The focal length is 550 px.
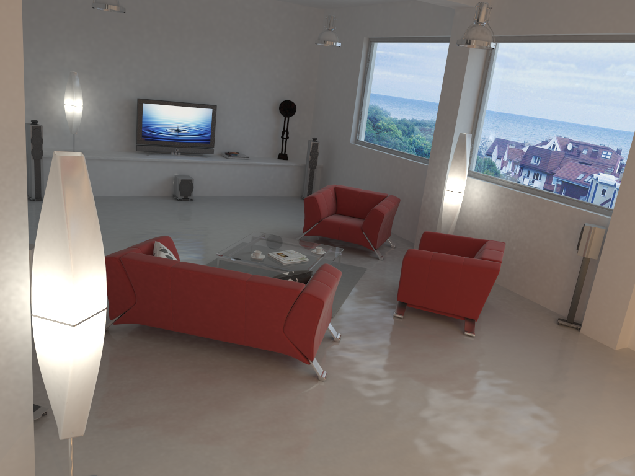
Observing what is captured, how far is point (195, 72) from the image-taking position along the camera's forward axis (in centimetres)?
964

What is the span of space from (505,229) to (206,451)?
4.85 metres

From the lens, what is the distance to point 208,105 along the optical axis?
31.8ft

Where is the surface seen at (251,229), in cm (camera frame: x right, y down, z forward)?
(-97, -12, 805)

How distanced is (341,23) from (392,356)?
7.16m

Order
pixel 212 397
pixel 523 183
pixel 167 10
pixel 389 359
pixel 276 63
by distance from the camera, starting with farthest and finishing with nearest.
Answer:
pixel 276 63
pixel 167 10
pixel 523 183
pixel 389 359
pixel 212 397

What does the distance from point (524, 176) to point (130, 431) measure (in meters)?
5.32

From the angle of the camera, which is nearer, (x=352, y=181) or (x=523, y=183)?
(x=523, y=183)

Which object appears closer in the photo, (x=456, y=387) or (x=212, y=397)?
(x=212, y=397)

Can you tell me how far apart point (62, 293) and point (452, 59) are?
20.4ft

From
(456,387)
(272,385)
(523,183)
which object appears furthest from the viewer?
(523,183)

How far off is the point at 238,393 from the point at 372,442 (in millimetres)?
1013

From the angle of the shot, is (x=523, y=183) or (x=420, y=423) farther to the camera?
(x=523, y=183)

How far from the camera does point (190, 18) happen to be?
9346mm

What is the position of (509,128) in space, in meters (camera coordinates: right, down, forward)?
(2.40, -1.37, 6.88)

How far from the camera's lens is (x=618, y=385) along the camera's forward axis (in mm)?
4723

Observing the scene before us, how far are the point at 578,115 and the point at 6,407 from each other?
5942 millimetres

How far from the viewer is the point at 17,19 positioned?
7.52 feet

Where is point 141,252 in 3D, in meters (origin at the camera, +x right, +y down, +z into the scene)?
(-1.44, 0.12, 4.51)

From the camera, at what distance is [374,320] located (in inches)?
214

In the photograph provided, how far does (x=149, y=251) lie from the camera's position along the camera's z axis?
4615mm

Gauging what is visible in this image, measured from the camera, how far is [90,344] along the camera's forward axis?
2.54 meters

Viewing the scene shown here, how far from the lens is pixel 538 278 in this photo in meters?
6.43
